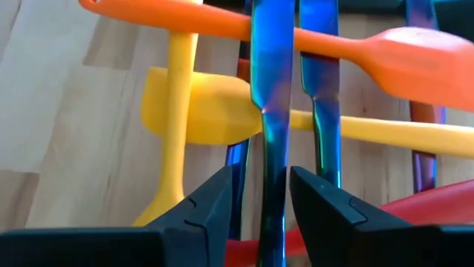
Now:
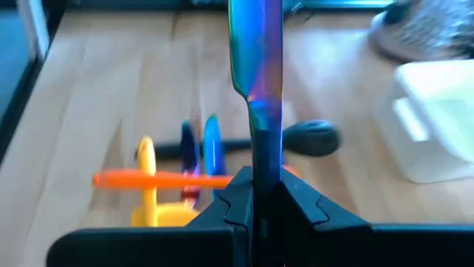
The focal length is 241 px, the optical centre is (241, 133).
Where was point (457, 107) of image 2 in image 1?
out of view
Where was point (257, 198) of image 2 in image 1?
on the gripper
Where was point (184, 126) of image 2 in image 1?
out of view
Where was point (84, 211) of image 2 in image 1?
[76, 64]
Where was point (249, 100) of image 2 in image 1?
moved
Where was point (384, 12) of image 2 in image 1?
out of view
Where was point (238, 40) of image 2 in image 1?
moved
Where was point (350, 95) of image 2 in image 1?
out of view
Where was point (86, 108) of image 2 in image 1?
out of view
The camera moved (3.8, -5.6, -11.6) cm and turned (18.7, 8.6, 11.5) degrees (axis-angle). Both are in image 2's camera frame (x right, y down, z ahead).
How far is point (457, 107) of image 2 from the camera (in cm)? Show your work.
In image 1: out of view, so can't triangulate
Depth ~ 37.8 cm
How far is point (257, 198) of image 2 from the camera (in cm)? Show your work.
In image 1: it moves with the camera, so can't triangulate
Depth ~ 8.7 cm
